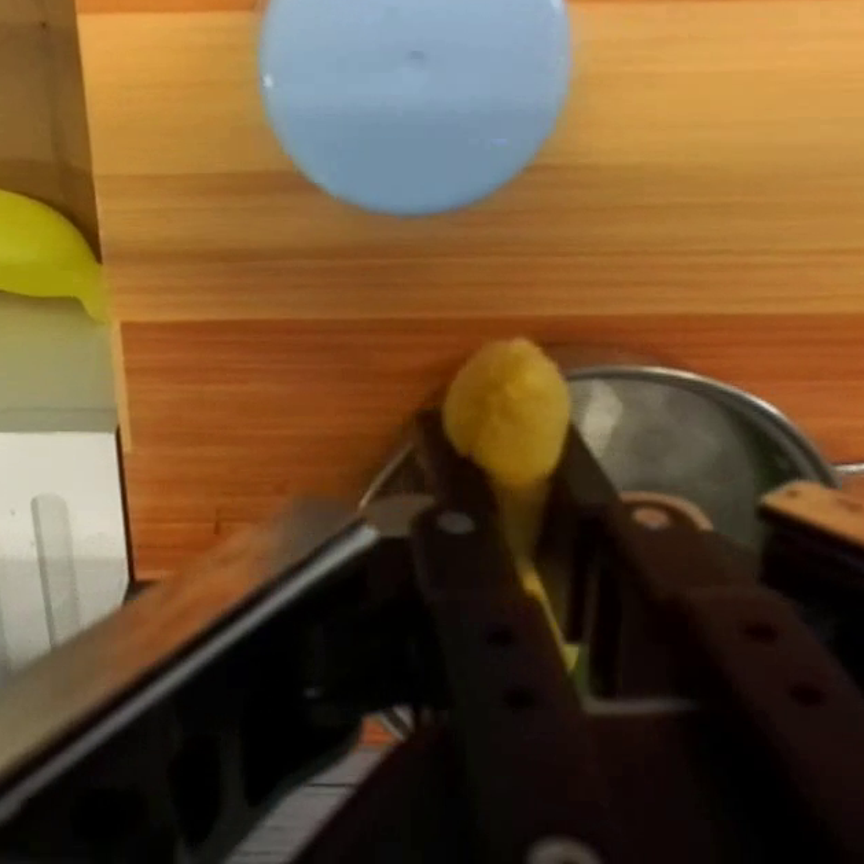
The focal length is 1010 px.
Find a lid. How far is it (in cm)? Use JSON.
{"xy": [412, 44], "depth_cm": 12.1}
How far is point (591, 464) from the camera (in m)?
0.147
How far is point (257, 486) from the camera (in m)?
0.223
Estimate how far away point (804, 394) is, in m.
0.211
